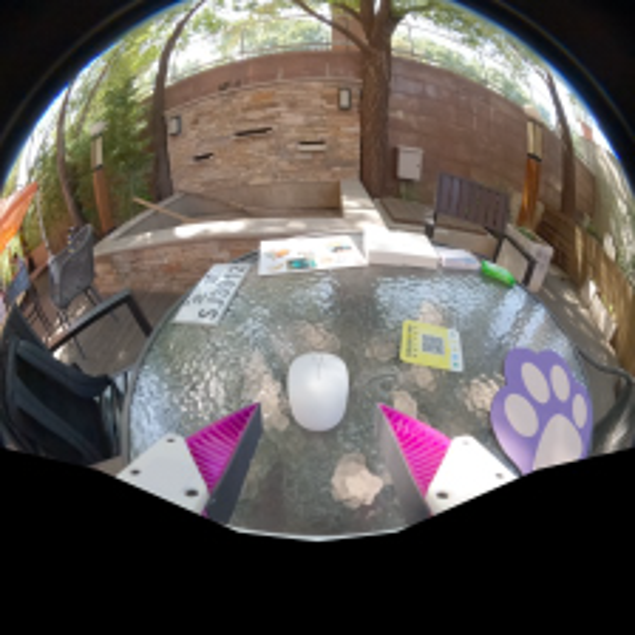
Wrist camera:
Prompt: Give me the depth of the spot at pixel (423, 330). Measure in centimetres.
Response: Around 33.8 cm.

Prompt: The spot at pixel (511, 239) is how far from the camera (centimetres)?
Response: Around 101.7 cm.

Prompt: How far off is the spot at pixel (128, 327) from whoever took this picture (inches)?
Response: Around 58.0 in.

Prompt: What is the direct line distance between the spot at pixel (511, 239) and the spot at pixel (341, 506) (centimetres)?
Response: Around 149.2 cm.

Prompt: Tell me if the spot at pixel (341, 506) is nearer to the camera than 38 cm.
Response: Yes.

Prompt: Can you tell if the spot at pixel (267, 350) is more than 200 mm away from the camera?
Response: Yes.

